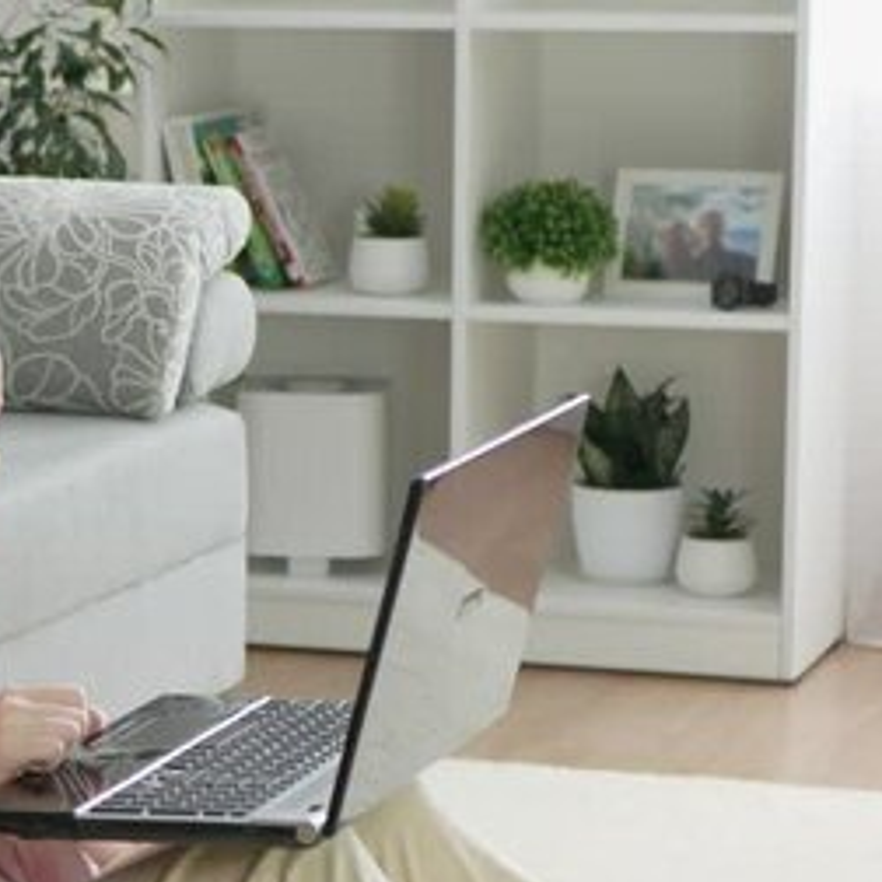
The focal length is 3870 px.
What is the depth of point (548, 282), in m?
4.289
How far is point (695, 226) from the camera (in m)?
4.355
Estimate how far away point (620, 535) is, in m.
4.359
